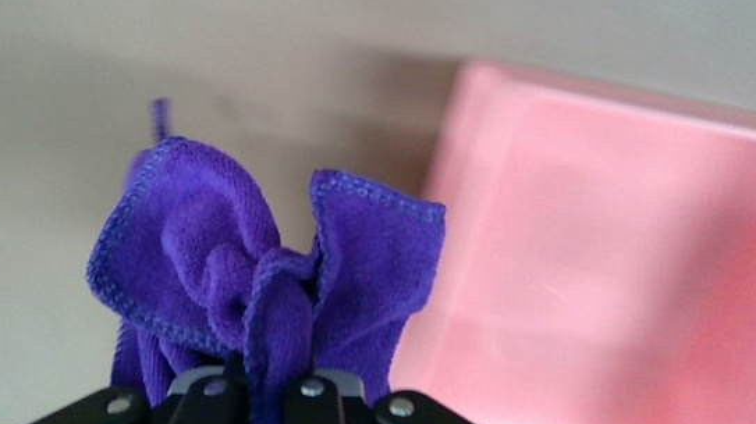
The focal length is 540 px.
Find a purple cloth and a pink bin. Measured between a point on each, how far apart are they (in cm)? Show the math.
Purple cloth: at (190, 262), depth ≈ 14.4 cm
Pink bin: at (585, 330), depth ≈ 40.7 cm
Gap across the image ≈ 26.2 cm
Depth gap = 40.7 − 14.4 = 26.3 cm
Straight-line distance = √(gap across the image² + depth gap²) = √(26.2² + 26.3²) = 37.1 cm
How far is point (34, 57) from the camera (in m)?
0.335
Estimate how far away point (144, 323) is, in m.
0.145
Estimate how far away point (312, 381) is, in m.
0.120
